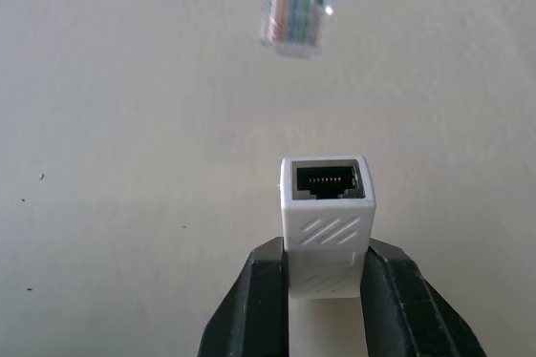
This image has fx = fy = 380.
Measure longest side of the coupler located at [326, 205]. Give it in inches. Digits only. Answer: 1.4
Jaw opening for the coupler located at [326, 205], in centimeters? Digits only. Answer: 2.0
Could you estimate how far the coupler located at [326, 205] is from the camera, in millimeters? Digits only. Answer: 82
